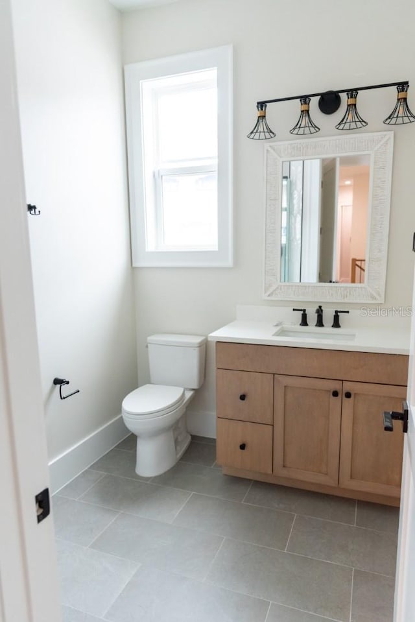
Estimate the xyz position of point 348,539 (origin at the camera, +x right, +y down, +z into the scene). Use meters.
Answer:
(0.67, 1.08, 1.92)

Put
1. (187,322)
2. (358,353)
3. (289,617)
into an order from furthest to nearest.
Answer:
1. (187,322)
2. (358,353)
3. (289,617)

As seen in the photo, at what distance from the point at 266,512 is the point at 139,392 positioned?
1024 mm

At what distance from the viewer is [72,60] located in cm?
233

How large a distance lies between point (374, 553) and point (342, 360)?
88 cm

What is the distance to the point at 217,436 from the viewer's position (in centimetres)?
237

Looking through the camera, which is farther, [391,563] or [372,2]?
[372,2]

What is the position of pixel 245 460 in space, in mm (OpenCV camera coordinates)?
(217, 853, 2324)

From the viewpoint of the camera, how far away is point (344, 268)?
96.9 inches

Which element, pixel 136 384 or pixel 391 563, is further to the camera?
pixel 136 384

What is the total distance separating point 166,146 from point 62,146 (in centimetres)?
90

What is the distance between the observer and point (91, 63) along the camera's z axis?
2486 mm

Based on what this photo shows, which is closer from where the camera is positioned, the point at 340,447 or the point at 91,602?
the point at 91,602

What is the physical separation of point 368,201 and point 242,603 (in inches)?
82.7

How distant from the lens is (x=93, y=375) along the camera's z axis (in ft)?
8.70

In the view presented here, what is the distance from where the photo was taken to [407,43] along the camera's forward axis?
2182 mm

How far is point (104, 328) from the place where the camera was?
274cm

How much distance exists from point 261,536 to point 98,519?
0.83 meters

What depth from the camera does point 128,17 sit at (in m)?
2.76

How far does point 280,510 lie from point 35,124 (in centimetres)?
237

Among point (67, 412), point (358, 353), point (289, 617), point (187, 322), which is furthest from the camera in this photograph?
point (187, 322)

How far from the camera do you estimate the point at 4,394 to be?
2.00 feet

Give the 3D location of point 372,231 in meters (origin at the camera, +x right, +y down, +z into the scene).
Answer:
(0.97, -0.47, 2.38)
